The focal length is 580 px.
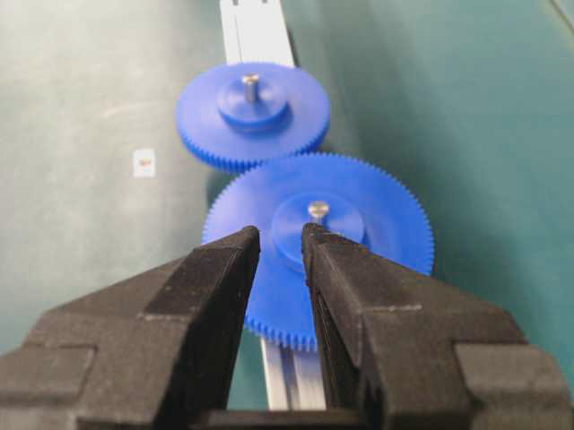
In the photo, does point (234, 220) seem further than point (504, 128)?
No

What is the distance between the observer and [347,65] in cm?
57.0

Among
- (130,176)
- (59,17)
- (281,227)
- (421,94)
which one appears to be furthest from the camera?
(59,17)

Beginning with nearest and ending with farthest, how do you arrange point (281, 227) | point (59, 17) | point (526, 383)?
1. point (526, 383)
2. point (281, 227)
3. point (59, 17)

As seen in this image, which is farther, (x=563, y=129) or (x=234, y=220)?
(x=563, y=129)

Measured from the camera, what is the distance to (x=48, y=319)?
78 mm

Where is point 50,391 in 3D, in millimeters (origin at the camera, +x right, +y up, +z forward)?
(-26, -19, 66)

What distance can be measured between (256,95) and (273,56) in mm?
144

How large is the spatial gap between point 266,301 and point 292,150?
12.6 cm

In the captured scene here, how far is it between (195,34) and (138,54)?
0.06 metres

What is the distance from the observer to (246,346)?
0.39 meters

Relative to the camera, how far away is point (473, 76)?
556 mm

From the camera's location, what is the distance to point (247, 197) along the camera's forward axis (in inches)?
15.78

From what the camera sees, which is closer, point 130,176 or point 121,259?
point 121,259

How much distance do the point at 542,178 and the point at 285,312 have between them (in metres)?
0.26

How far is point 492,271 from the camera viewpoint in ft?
1.39

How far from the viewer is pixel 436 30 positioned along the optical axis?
0.60 meters

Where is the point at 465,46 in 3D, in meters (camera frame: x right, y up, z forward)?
(0.182, 0.178, 0.585)

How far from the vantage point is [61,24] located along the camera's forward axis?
0.62 meters

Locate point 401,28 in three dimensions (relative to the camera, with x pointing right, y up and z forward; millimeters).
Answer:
(122, 203, 605)

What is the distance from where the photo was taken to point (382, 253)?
1.240ft

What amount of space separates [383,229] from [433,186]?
4.27 inches

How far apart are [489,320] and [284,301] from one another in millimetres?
280
